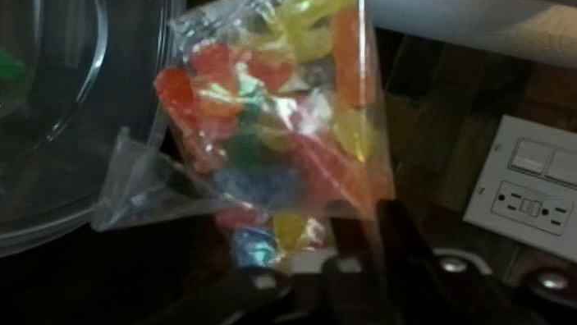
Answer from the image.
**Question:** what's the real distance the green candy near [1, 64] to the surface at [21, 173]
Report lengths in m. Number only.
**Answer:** 0.06

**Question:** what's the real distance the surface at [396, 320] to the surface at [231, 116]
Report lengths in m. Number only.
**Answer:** 0.09

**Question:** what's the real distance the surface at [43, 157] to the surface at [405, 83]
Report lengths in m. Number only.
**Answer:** 0.47

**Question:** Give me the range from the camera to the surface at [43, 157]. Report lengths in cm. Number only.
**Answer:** 29

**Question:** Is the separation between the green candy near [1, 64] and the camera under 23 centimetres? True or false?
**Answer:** False

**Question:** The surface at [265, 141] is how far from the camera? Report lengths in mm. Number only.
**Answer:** 175

